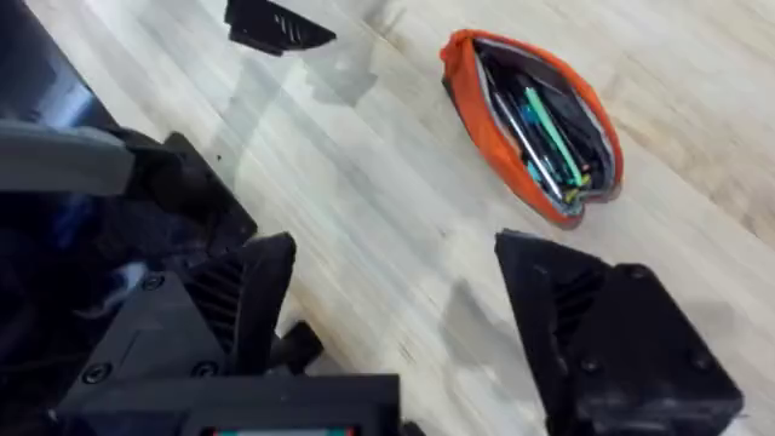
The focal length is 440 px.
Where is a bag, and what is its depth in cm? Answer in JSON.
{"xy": [537, 121], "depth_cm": 44.6}
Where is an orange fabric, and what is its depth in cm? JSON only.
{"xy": [461, 74], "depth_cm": 45.8}
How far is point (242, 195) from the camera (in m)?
0.595
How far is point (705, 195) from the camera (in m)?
0.435
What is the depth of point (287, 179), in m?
0.578
